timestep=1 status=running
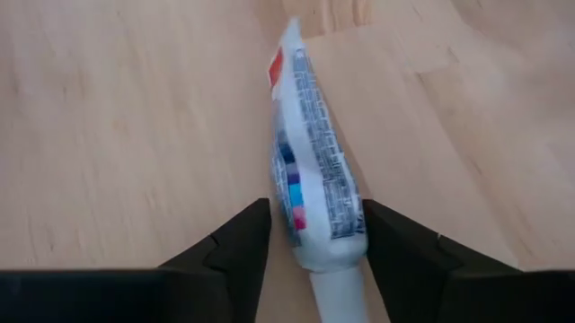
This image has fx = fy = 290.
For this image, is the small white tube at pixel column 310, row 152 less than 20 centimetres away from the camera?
yes

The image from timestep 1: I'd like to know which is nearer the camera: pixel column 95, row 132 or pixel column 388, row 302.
Pixel column 388, row 302 is nearer.

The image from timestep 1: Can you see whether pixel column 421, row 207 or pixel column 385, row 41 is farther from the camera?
Looks like pixel column 385, row 41.

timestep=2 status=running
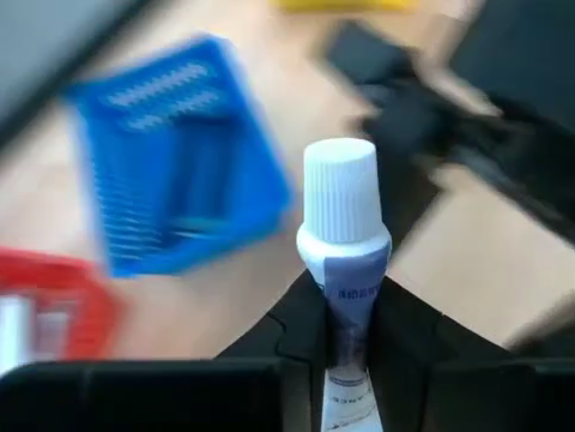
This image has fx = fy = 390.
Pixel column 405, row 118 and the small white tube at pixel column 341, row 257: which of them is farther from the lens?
Pixel column 405, row 118.

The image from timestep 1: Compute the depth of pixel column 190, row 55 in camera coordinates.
I'd say 12.8 centimetres.

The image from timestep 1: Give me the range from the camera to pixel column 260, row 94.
12.6 centimetres from the camera.

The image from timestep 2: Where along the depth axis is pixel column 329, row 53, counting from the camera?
About 13.6 centimetres.

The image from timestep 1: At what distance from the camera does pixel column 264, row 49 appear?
It's 13.3 centimetres away.

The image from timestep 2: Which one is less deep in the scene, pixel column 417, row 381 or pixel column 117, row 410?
It's pixel column 117, row 410.

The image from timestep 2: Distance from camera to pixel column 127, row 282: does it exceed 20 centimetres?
yes

